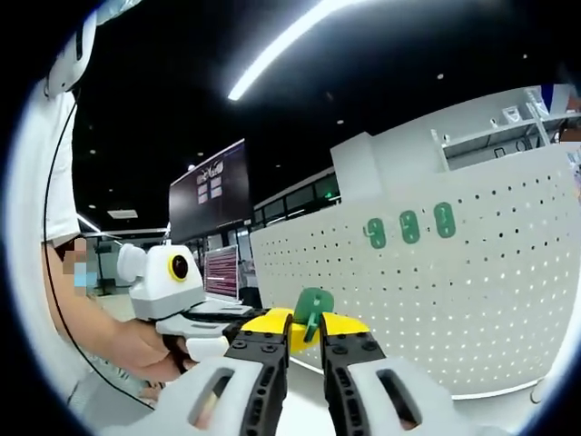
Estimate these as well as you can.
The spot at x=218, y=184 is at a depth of 0.74 metres.
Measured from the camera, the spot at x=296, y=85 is 1.76 metres away.
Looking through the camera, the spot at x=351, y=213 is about 0.30 metres away.
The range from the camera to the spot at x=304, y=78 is 1.66 metres.
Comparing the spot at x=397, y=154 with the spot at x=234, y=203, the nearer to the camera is the spot at x=234, y=203.
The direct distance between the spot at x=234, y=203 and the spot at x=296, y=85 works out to 1.84 metres.
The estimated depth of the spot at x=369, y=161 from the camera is 2.59 metres.
